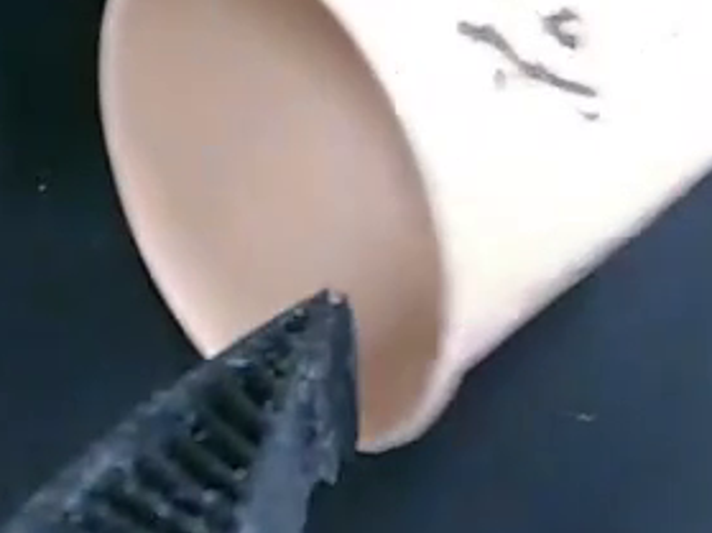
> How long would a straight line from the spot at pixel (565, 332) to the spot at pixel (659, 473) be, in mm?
43mm
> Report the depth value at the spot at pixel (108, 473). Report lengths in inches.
4.2in
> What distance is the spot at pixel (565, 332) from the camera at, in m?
0.243m
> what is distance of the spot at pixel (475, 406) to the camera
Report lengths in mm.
232mm
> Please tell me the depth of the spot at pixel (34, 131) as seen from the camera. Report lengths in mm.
188mm
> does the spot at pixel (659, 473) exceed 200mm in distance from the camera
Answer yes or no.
yes
